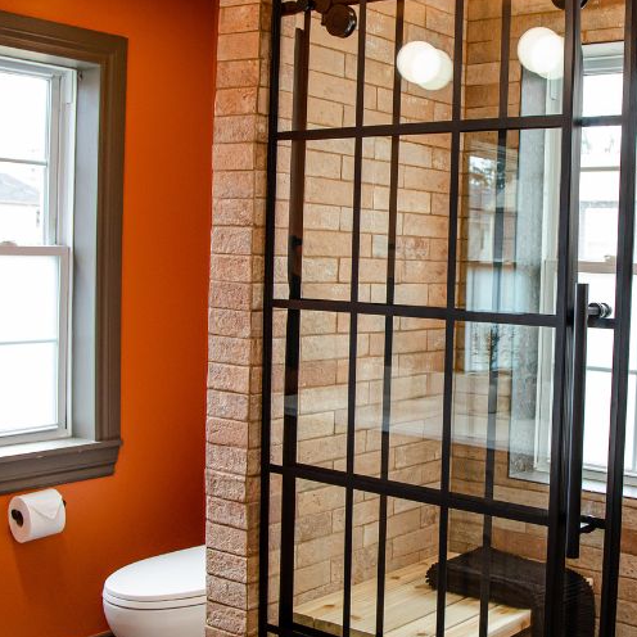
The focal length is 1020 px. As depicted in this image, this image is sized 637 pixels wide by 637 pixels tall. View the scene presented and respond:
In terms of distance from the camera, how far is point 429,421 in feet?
7.75

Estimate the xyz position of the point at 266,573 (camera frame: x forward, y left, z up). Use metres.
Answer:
(2.63, 0.13, -0.65)

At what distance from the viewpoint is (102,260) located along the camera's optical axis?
3582 millimetres

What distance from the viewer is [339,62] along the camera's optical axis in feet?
8.13

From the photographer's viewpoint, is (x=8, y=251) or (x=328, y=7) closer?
(x=328, y=7)

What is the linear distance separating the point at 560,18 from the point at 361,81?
1.69ft

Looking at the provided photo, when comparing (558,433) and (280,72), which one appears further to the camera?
(280,72)

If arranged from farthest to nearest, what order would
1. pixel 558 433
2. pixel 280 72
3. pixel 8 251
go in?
pixel 8 251 → pixel 280 72 → pixel 558 433

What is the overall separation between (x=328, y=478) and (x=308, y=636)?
41cm

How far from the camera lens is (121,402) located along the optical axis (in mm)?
3692

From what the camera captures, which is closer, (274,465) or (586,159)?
(586,159)

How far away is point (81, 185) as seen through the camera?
3.58 m

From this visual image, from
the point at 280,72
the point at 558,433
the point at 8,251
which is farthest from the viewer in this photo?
the point at 8,251

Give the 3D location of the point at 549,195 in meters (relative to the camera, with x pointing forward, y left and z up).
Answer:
(2.16, -0.49, 0.26)

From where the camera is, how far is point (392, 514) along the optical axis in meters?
2.42

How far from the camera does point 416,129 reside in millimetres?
2342

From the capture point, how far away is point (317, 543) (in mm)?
2567

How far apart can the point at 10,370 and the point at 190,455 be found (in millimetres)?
810

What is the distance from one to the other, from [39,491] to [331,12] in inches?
75.1

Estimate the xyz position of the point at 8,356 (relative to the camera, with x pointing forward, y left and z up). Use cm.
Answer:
(350, 106, -13)

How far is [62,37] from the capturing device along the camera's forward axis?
339cm

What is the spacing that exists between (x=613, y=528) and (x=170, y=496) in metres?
2.13

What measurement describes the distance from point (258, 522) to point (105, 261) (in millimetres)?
1335
